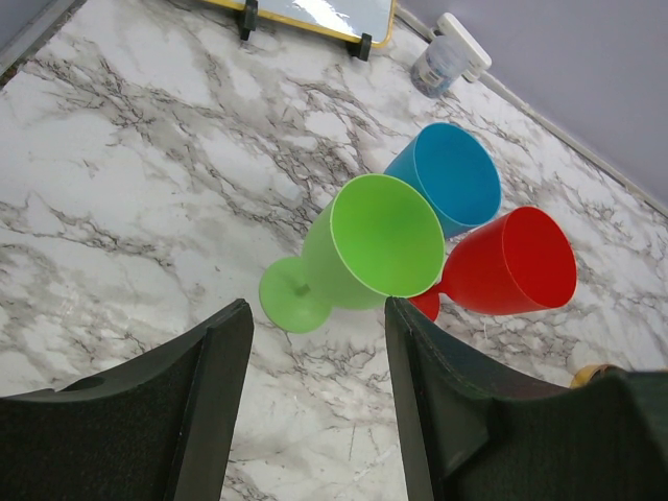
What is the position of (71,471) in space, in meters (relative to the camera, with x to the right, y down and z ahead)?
(-0.034, 0.028, 0.052)

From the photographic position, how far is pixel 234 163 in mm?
408

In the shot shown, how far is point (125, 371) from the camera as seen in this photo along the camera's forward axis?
0.082 m

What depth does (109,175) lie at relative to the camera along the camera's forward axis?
0.350m

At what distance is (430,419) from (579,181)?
2.435ft

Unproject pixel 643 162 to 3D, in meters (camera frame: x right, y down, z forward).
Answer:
(0.565, -0.173, 0.747)

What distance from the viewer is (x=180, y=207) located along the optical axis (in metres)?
0.370

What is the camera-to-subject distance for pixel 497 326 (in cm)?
49.9

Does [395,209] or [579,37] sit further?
[579,37]

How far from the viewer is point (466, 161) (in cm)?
33.3

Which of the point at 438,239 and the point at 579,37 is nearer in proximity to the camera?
the point at 438,239

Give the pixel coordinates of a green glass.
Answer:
(376, 244)

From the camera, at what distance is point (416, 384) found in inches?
3.71

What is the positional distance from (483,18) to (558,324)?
461 millimetres

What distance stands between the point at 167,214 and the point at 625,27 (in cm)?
65.3

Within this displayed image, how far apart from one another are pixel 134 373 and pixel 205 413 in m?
0.021

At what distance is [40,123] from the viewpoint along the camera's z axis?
0.339 metres

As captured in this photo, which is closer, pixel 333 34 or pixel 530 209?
pixel 530 209
